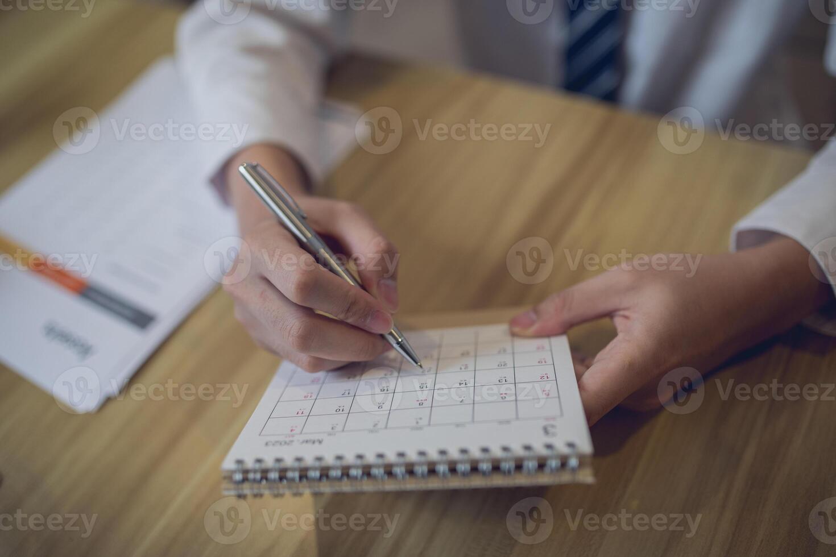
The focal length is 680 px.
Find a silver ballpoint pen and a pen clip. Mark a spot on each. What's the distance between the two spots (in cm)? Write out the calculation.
Silver ballpoint pen: pixel (310, 238), depth ~ 35.7 cm
Pen clip: pixel (277, 188), depth ~ 36.0 cm
Gap across the image ~ 3.2 cm
Depth gap = 36.0 - 35.7 = 0.3 cm
Straight-line distance = sqrt(gap across the image**2 + depth gap**2) = sqrt(3.2**2 + 0.3**2) = 3.2 cm
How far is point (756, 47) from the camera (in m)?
0.51
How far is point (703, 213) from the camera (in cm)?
42.6
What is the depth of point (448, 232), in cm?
44.6
